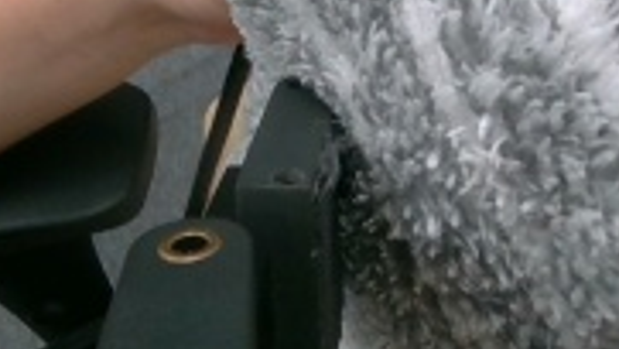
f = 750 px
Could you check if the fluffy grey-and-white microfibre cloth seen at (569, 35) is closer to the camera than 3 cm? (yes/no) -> no
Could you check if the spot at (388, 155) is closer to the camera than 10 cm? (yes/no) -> yes
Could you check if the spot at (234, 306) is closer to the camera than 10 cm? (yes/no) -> yes
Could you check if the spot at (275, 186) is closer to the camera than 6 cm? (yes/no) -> no
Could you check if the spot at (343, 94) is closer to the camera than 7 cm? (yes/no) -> no
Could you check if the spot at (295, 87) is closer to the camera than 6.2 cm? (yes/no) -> no
